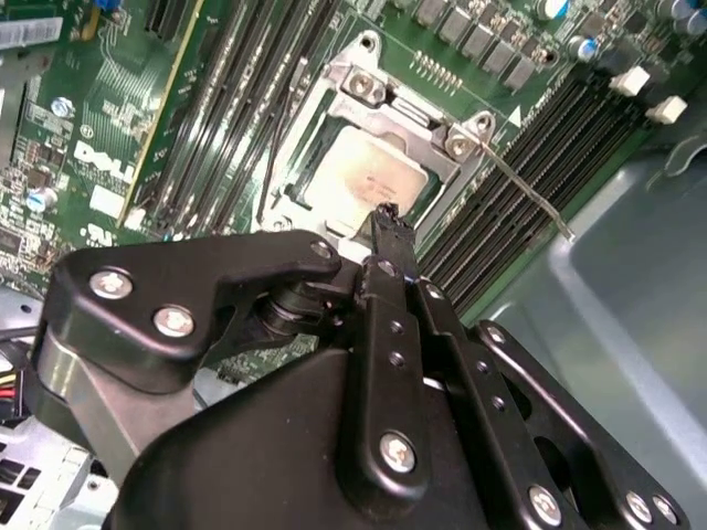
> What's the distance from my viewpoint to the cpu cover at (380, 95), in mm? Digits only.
170
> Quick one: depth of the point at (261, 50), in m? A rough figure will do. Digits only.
0.16
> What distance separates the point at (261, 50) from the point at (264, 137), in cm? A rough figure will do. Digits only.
3
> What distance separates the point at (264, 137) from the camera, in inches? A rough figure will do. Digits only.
7
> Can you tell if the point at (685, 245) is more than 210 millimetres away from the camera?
no
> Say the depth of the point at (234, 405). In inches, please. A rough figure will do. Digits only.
3
